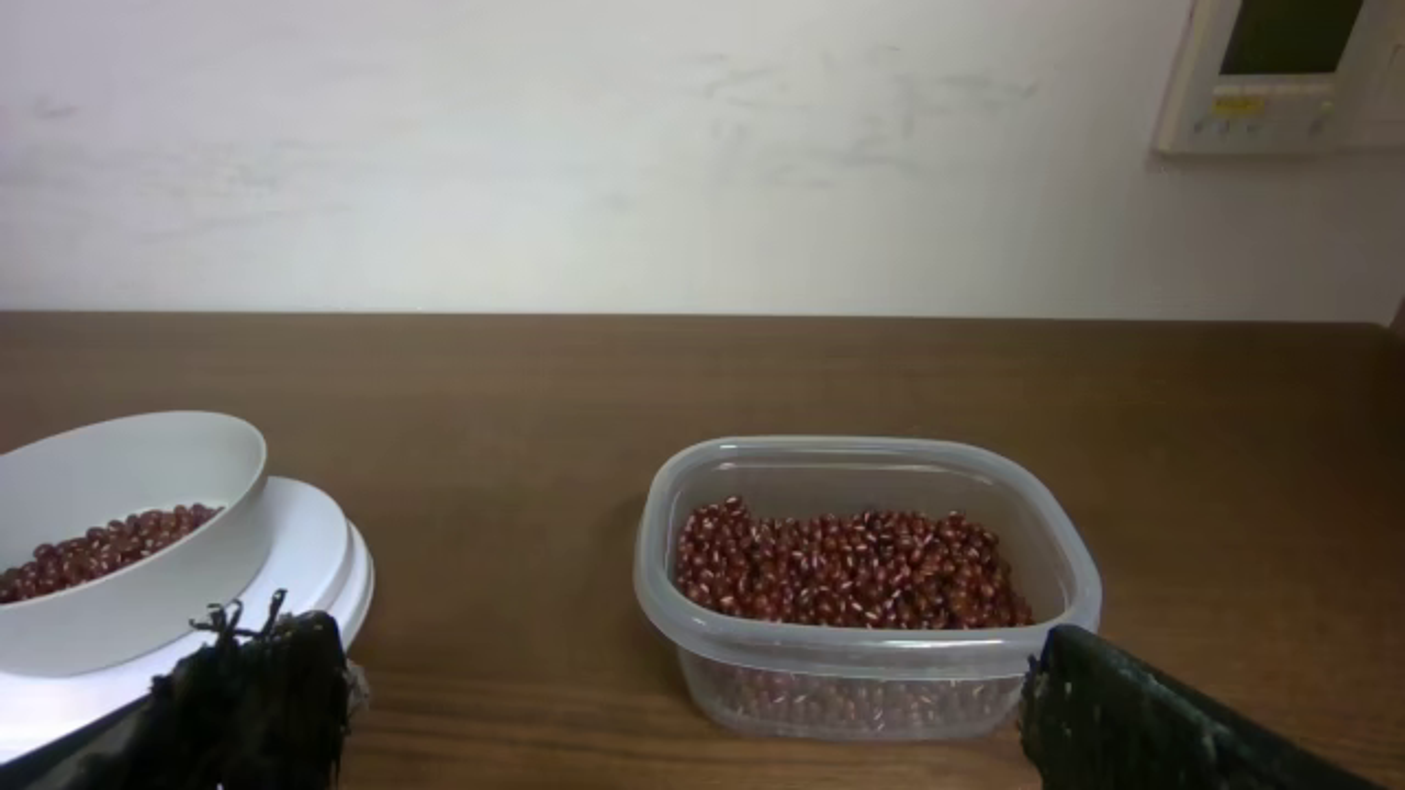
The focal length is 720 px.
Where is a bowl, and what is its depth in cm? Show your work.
Position in the image: (806, 681)
Opposite edges: (635, 588), (1100, 588)
Size in pixels = 1100 - 635 = 465 px
Actual size: about 15.6 cm
Depth = focal length * actual size / size in pixels = 720 * 15.6 / 465 = 24.2 cm
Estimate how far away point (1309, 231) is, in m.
0.570
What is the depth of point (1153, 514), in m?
0.385
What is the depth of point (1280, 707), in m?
0.280
